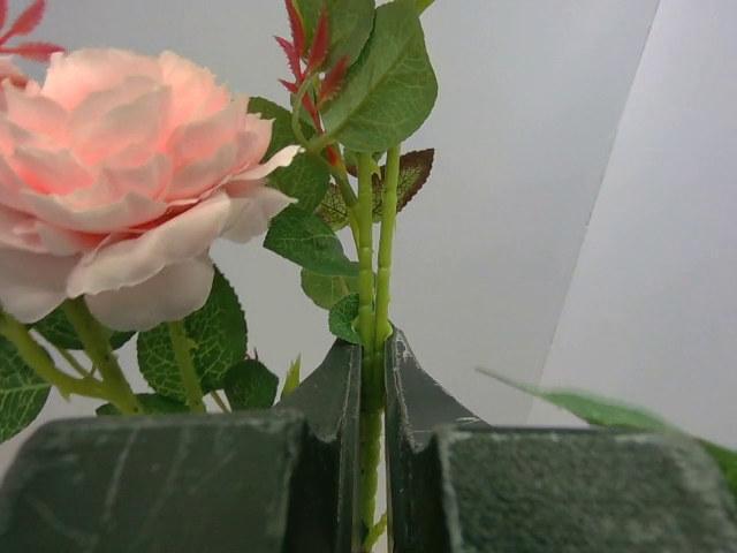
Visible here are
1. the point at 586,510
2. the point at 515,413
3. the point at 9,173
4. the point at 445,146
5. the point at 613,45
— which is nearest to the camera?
the point at 586,510

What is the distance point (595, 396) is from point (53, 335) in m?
0.585

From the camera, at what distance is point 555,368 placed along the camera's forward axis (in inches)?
24.36

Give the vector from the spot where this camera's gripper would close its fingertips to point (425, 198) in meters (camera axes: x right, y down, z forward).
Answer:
(0.054, -0.111, 0.347)

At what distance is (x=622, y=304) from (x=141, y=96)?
0.572 meters

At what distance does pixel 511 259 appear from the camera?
0.565 m

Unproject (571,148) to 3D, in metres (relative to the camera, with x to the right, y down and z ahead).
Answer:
(0.240, -0.168, 0.557)

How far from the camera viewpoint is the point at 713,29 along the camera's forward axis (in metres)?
0.487

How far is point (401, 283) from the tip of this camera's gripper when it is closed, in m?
0.363

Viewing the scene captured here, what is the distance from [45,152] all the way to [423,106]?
8.6cm

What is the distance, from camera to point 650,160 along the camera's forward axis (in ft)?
1.742

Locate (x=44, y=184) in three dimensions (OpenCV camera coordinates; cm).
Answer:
(-6.1, -1.8, 8.1)

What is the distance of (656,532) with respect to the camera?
2.9 cm

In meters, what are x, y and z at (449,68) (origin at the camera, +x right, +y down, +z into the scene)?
(0.075, -0.223, 0.468)

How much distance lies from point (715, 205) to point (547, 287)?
0.669ft

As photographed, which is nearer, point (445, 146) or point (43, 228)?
point (43, 228)

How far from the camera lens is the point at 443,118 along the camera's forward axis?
0.481 metres

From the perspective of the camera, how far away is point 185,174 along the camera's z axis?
93 millimetres

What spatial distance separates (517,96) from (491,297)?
237 mm

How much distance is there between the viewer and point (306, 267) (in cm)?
13.4

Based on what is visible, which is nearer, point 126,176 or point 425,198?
point 126,176

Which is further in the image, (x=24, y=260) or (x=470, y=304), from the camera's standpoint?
(x=470, y=304)

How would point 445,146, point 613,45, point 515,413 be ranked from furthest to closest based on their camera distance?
point 515,413 → point 613,45 → point 445,146

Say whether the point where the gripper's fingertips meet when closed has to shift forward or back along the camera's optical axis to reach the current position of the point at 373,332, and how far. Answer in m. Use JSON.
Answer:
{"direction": "back", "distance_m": 0.019}

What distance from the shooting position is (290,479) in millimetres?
34

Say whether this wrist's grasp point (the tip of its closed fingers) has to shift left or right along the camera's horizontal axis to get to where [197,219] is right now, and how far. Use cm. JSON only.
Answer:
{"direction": "left", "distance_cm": 3.6}

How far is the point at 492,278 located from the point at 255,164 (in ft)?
1.583
